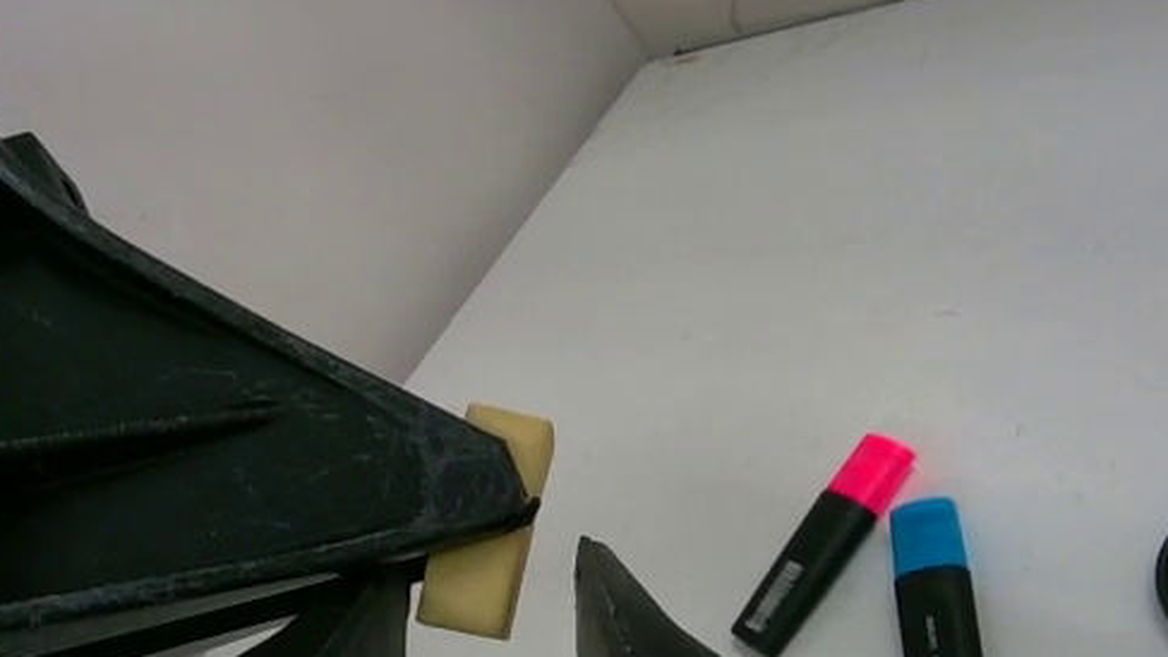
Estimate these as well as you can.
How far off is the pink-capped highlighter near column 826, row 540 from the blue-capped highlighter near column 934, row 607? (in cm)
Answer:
About 5.6 centimetres apart.
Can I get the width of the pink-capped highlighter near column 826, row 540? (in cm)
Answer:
Roughly 2.4 centimetres.
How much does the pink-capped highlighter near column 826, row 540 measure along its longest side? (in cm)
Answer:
10.4 centimetres or so.
